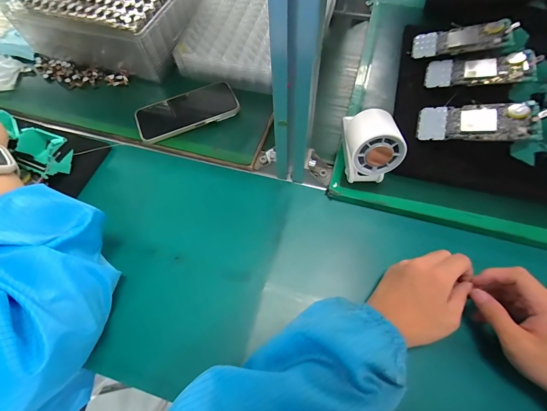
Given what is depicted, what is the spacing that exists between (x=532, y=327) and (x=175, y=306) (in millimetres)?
384

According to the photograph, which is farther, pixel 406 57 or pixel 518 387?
pixel 406 57

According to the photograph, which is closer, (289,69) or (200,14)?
(289,69)

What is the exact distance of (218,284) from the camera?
38.9cm

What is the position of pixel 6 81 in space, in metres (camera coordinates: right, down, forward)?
(-0.499, -0.232, 0.536)

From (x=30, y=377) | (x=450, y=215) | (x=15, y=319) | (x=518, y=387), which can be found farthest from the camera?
(x=450, y=215)

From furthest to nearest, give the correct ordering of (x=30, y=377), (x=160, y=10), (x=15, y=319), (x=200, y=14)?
(x=200, y=14)
(x=160, y=10)
(x=15, y=319)
(x=30, y=377)

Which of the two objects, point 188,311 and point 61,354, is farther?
point 188,311

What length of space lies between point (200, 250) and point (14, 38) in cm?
58.6

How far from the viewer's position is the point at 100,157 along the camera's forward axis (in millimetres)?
462

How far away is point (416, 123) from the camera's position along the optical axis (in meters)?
0.43

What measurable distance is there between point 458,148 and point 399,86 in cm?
15.1

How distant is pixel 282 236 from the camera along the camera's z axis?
409mm

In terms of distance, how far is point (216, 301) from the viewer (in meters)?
0.38

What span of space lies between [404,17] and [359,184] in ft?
1.29

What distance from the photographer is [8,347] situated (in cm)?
22.9

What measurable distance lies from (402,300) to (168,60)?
1.711 feet

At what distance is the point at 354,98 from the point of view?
1.543 feet

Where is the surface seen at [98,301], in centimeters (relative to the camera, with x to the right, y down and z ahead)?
(-19.7, 10.7, 32.2)

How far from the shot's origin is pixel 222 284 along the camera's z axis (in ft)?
1.27

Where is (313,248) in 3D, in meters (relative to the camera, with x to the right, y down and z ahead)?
(0.057, 0.061, 0.407)

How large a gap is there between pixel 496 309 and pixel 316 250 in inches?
8.11

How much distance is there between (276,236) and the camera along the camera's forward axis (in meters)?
0.41
